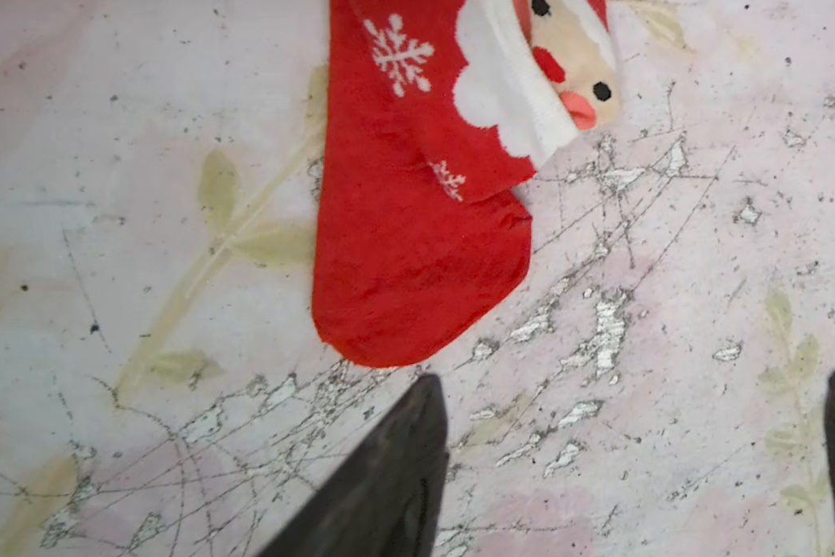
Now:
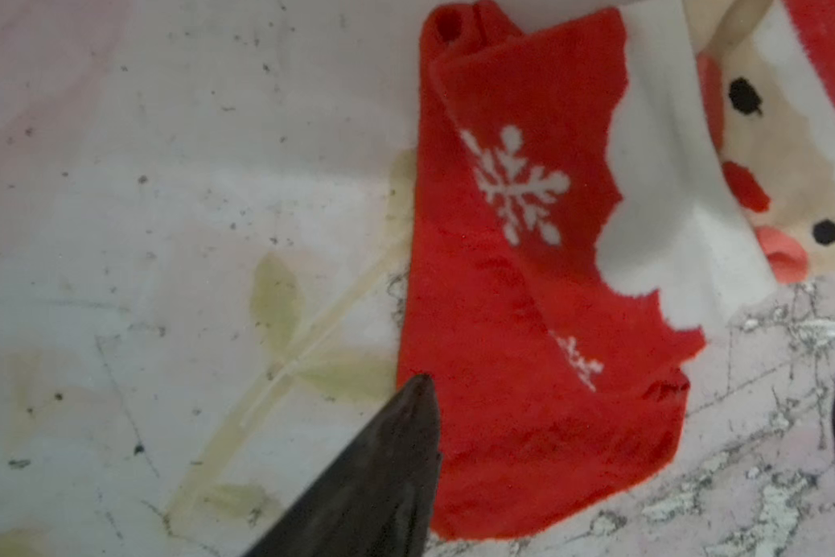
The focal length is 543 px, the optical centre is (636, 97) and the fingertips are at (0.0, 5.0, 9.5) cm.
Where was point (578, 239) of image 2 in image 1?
[442, 88]
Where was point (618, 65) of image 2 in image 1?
out of view
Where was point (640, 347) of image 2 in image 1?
[489, 165]
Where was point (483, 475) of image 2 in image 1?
[386, 305]
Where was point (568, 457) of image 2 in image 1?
[450, 284]
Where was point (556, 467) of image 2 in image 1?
[441, 292]
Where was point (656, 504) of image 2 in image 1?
[520, 327]
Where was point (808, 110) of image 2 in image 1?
[578, 11]
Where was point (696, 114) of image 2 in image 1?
[512, 16]
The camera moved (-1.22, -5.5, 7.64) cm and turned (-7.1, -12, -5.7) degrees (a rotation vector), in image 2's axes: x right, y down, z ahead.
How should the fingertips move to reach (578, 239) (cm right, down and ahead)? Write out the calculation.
Match in image 1: (442, 88)
Lens distortion: small
Without the rotation = (442, 88) rotated by (7.1, 12, 5.7) degrees = (566, 9)
Disparity in y = 9 - 239 = -230 px
Pixels from centre = 9 - 97 = -88 px
Depth = (focal length * move down - pixels from centre * move ahead) / disparity = (543 * (-5.5) - (-88) * 7.64) / (-230) = (-2986.5 - (-672.32)) / (-230) = -2314.18 / (-230) = 10.1 cm
Right of the camera = (x - centre x) * depth / focal length = (578 - 636) * 10.1 / 543 = -1.1 cm
Down from the camera = (y - centre y) * depth / focal length = (239 - 97) * 10.1 / 543 = 2.6 cm
From the fingertips = (right, down, depth) - fingertips = (-1.1, 2.6, 10.1) - (0.0, 5.0, 9.5) = (-1.1, -2.4, 0.6) cm
Between the fingers? no
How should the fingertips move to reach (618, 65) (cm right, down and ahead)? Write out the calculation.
Match in image 1: out of view, so can't triangulate
Estimated depth: about 10.7 cm
Right of the camera = (x - centre x) * depth / focal length = (618 - 636) * 10.7 / 543 = -0.4 cm
Down from the camera = (y - centre y) * depth / focal length = (65 - 97) * 10.7 / 543 = -0.6 cm
From the fingertips = (right, down, depth) - fingertips = (-0.4, -0.6, 10.7) - (0.0, 5.0, 9.5) = (-0.4, -5.6, 1.2) cm
Between the fingers? no
